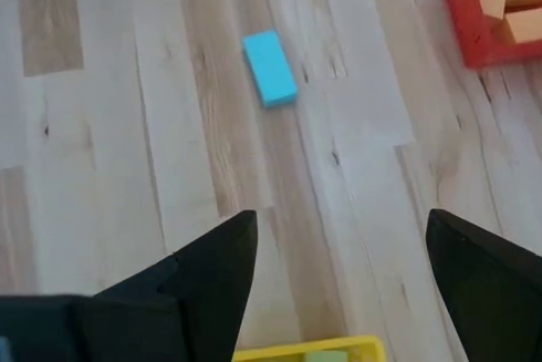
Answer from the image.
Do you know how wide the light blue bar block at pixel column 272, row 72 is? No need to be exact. 0.03 m
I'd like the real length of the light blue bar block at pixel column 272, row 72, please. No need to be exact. 0.06 m
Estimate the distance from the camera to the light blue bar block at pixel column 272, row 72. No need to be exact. 0.30 m
